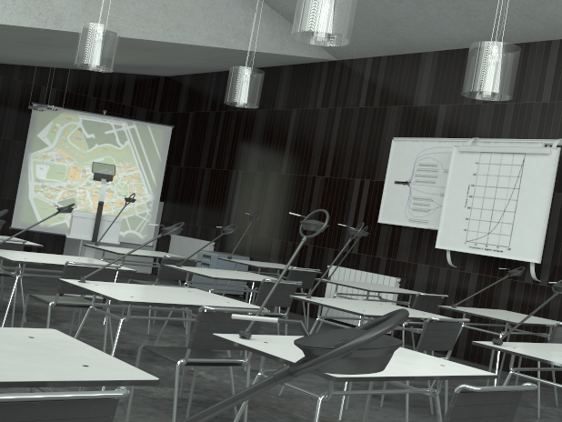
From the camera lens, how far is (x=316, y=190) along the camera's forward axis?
1021 centimetres

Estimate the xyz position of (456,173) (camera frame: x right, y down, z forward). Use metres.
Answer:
(1.79, -0.39, 8.36)

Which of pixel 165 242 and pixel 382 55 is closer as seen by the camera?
pixel 382 55

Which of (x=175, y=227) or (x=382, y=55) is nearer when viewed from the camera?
(x=175, y=227)

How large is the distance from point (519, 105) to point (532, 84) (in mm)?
233

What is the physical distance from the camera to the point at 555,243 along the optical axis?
25.2 feet

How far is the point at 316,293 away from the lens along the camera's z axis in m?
9.95

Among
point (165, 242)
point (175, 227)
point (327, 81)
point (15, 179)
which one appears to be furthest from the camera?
point (165, 242)

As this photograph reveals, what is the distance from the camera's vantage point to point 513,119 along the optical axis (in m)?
8.21

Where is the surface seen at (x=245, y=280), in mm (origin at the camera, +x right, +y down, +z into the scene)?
(-265, 523, 6062)

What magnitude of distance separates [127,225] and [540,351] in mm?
8195

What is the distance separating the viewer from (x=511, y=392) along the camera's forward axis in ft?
9.17

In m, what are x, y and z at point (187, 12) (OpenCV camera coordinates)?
(-1.03, -2.18, 8.82)

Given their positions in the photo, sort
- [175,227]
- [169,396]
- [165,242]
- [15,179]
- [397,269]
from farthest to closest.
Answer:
[165,242] > [15,179] > [397,269] > [169,396] > [175,227]

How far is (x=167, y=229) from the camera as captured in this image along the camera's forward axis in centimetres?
434

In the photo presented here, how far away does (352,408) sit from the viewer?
5219mm

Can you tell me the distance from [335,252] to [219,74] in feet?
12.7

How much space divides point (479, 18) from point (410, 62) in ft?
4.41

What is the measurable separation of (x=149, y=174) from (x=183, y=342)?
531 cm

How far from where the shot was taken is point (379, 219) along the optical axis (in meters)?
9.29

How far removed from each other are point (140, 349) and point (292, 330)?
4.63m

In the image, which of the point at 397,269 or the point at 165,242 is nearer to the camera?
the point at 397,269

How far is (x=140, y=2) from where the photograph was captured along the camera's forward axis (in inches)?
332
